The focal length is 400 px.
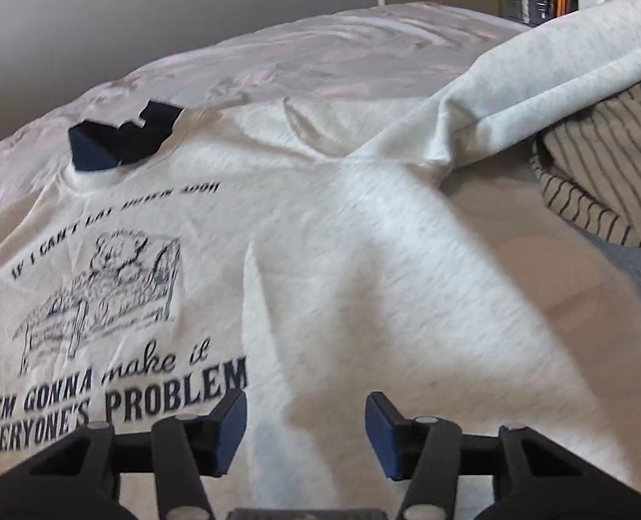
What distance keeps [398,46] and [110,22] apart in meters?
1.472

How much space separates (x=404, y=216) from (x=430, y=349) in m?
0.085

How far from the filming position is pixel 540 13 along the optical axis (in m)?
2.752

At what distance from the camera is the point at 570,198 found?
241 millimetres

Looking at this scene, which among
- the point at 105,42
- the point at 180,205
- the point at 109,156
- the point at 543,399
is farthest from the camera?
the point at 105,42

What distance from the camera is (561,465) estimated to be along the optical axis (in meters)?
0.066

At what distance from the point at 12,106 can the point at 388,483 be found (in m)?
2.108

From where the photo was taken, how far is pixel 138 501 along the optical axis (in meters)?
0.138

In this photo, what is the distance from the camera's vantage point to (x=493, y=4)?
66.36 inches

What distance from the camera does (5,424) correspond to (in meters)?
0.195

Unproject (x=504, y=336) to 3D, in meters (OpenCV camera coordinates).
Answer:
(0.082, 0.032, 0.166)

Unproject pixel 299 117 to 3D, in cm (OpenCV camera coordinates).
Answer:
(-2.0, -14.3, 38.9)

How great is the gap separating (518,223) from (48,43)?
195.4cm

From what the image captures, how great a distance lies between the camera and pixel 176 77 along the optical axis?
2.365ft

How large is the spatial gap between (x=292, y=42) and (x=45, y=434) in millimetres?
769

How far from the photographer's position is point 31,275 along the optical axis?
0.310 metres

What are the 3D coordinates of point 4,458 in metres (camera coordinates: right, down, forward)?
(-0.203, 0.120, 0.176)

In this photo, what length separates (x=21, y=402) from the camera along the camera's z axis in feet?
0.681

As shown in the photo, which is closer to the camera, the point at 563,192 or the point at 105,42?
the point at 563,192

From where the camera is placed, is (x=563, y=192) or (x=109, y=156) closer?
(x=563, y=192)

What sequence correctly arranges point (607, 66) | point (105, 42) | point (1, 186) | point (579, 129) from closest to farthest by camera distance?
point (607, 66)
point (579, 129)
point (1, 186)
point (105, 42)

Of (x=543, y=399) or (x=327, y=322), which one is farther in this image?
(x=327, y=322)

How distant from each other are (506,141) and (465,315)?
0.524 feet
